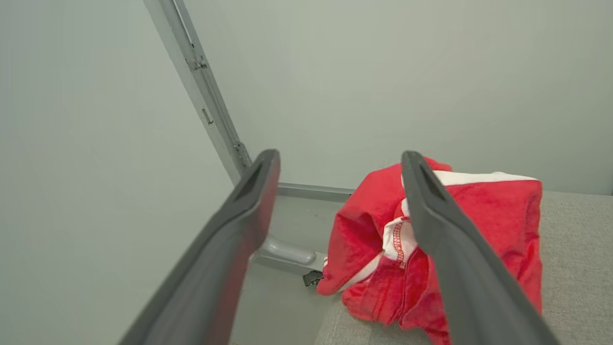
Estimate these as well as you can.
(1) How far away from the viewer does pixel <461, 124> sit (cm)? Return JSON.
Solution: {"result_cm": 63}
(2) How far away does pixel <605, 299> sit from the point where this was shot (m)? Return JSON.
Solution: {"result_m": 0.25}
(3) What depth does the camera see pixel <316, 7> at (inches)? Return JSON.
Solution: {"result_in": 24}
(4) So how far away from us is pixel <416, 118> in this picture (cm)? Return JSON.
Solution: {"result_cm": 67}
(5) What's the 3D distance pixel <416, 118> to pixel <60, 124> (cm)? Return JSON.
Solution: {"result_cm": 63}
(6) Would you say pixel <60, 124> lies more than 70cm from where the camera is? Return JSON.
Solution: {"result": false}
